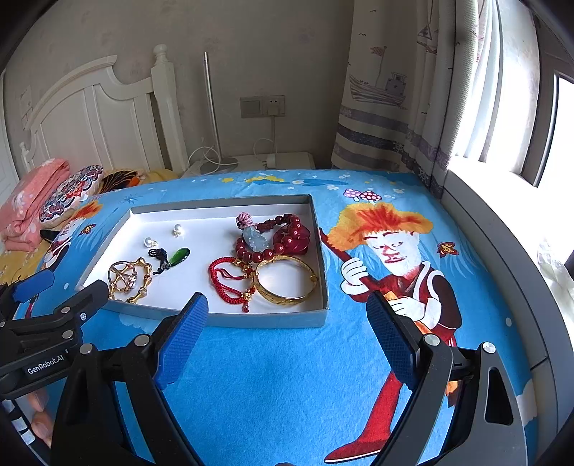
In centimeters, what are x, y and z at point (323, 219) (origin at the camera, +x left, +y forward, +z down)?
(-4.9, 30.2, -2.4)

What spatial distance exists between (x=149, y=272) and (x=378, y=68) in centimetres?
64.5

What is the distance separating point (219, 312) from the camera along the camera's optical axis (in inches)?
7.81

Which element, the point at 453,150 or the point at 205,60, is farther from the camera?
the point at 205,60

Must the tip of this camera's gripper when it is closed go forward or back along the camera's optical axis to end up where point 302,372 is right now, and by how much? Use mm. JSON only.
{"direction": "forward", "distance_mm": 27}

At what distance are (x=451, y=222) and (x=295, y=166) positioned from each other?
1.916ft

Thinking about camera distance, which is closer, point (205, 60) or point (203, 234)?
point (203, 234)

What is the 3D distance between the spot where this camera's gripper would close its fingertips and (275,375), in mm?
82

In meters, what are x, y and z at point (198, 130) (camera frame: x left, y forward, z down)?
(0.381, 0.808, -0.454)

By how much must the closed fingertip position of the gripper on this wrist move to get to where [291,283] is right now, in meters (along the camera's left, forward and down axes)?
(-0.003, 0.093, 0.011)

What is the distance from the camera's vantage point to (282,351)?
17.1 centimetres

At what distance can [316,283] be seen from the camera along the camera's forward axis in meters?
0.213

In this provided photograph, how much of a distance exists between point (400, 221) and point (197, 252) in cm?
28.4

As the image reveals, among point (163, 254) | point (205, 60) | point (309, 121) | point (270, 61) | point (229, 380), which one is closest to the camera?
point (229, 380)

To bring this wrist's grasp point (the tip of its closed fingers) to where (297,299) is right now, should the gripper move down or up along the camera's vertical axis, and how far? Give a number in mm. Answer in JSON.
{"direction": "down", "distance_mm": 20}

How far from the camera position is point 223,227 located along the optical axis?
0.292 meters

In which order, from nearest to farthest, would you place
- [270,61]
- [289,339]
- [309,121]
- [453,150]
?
1. [289,339]
2. [453,150]
3. [270,61]
4. [309,121]

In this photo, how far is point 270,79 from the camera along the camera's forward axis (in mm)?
689

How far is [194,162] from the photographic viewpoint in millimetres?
896

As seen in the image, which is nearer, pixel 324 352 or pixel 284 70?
pixel 324 352

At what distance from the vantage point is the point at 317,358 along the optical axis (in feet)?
0.543

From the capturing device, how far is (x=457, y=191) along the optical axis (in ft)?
0.938

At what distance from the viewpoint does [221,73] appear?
2.161 feet

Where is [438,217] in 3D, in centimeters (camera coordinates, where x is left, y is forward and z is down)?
(-24.9, 30.5, -3.3)

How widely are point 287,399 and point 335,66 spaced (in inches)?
37.29

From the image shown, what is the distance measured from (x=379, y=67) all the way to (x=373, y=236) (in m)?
0.469

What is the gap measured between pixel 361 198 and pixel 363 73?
1.276 ft
